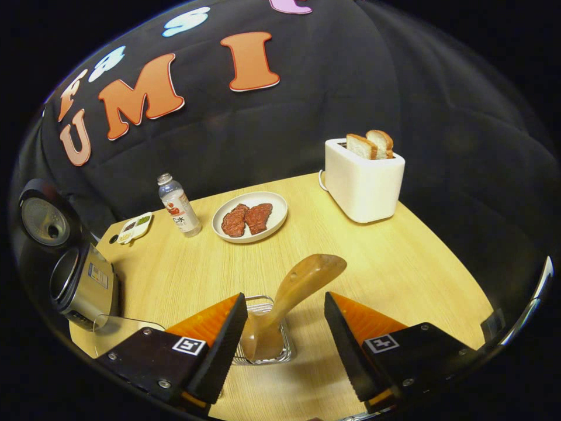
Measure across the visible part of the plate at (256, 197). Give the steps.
Real size ≈ 19.6 cm
Opposite edges: (213, 230), (287, 205)
Size in the image = √((287 − 213)² + (230 − 205)²) = 78 px
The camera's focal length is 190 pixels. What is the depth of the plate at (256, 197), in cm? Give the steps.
Depth = focal length × real size ÷ size in the image = 190 × 19.6 ÷ 78 = 47.7 cm
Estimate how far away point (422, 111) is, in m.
0.43
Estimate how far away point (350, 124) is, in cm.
55.3
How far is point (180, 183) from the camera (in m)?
0.62
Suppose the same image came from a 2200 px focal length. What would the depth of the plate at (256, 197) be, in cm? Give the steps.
Depth = focal length × real size ÷ size in the image = 2200 × 19.6 ÷ 78 = 552.8 cm
